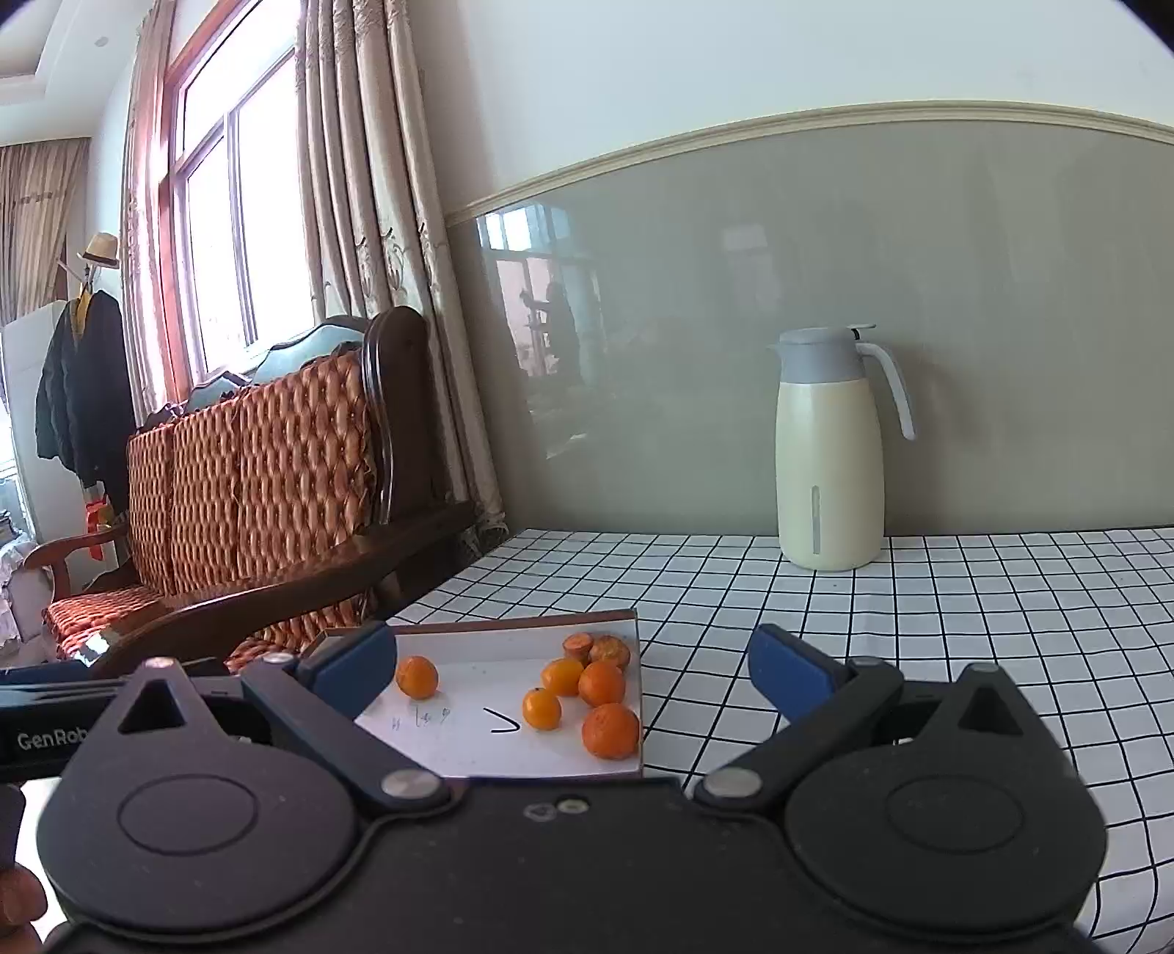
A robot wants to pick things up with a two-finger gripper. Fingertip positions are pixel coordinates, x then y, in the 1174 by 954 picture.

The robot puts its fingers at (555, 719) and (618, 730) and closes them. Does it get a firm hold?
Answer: No

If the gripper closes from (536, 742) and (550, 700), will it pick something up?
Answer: Yes

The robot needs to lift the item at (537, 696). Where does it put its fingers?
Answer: [[508, 710], [583, 731]]

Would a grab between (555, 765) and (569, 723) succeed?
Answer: No

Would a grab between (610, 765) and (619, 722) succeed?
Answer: Yes

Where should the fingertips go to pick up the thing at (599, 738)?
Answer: [[576, 749], [650, 739]]

